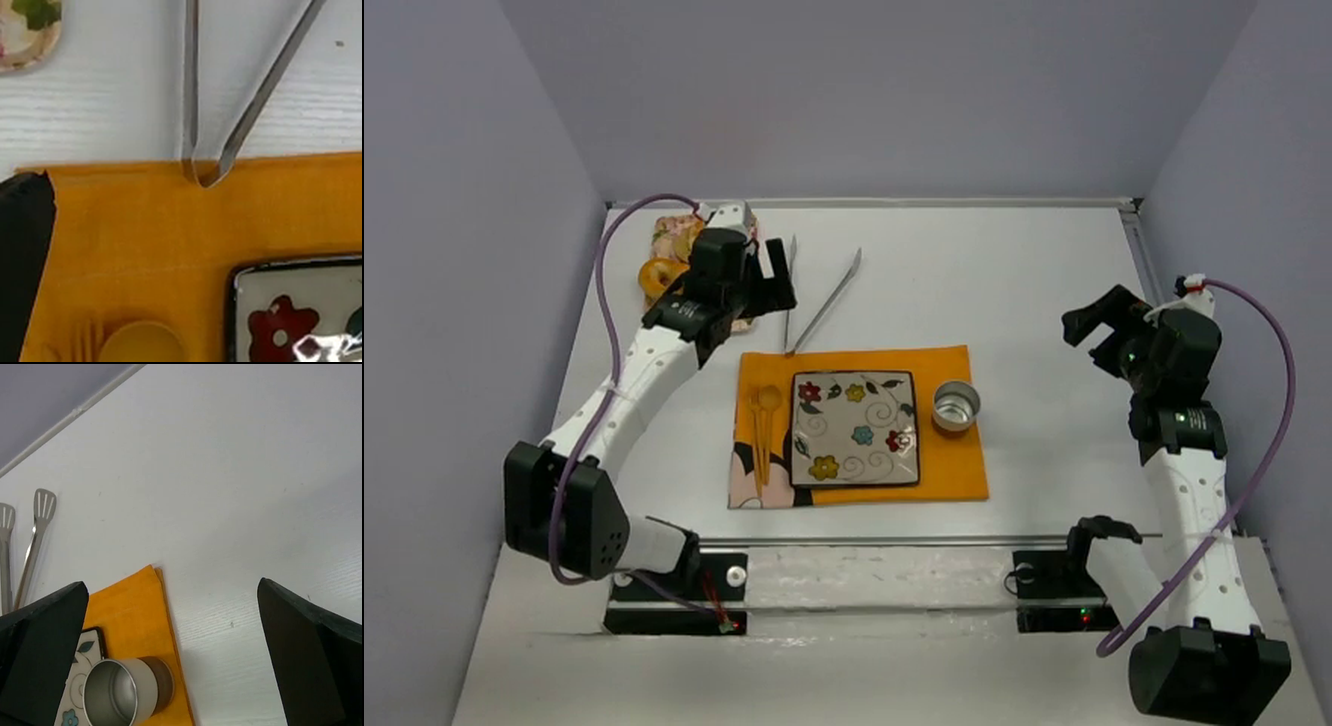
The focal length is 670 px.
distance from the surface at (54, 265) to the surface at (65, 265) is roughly 5 mm
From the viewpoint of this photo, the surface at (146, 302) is 330 mm away.
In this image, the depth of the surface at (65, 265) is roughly 320 mm.
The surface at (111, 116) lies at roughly 333 mm from the camera.
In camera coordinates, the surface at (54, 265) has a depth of 319 mm.
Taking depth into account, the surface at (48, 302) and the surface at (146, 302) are 44 mm apart.
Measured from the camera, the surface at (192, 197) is 335 mm away.
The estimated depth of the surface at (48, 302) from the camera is 323 mm.
